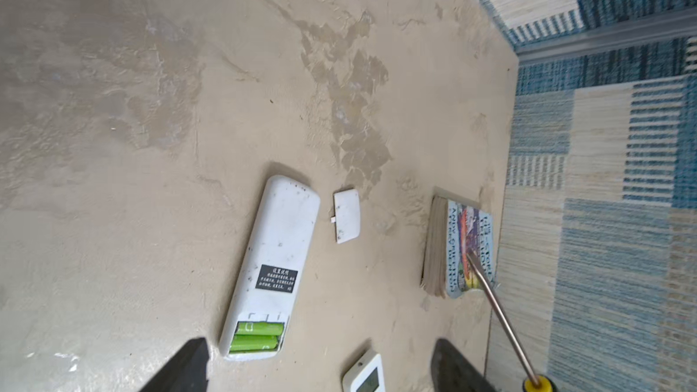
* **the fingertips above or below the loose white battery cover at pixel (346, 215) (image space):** below
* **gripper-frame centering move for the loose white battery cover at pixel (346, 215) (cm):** 3.2 right, 7.4 down
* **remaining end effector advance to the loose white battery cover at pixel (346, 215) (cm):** 19.6
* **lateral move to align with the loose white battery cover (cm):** 3.2 right
